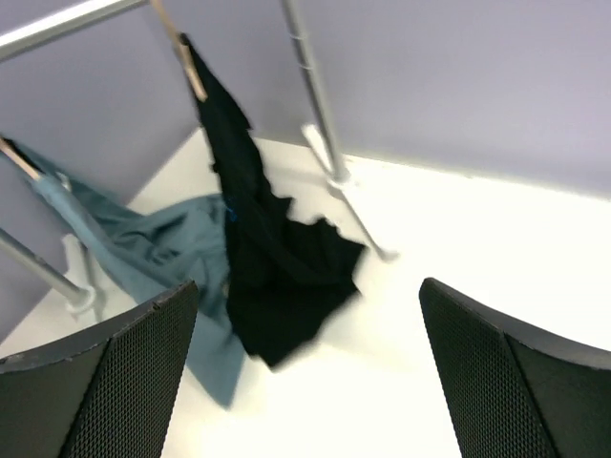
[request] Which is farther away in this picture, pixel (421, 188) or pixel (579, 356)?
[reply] pixel (421, 188)
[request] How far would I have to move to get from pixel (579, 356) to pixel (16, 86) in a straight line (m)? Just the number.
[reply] 0.836
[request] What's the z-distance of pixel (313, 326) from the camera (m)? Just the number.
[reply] 0.539
